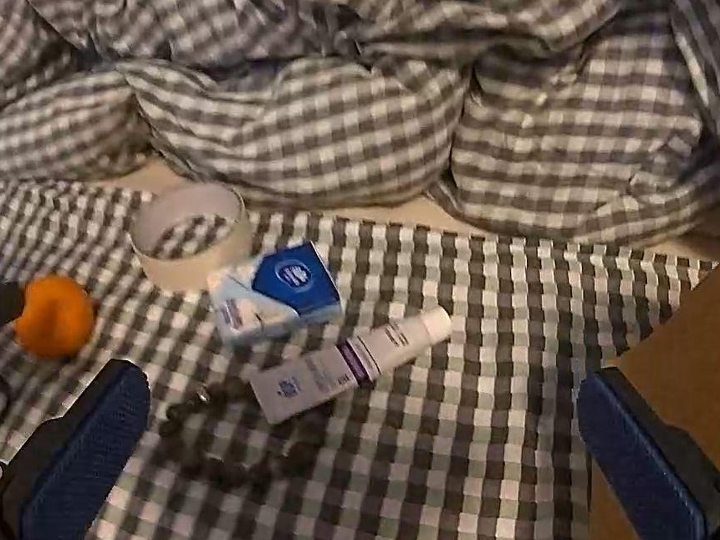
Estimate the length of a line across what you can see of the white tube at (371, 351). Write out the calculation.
Physical size ≈ 11.6 cm
Opposite edges: (259, 402), (449, 317)
Size in pixels = √((449 - 259)² + (402 - 317)²) = 208 px
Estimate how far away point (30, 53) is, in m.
0.377
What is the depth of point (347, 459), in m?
0.240
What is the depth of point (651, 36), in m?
0.286
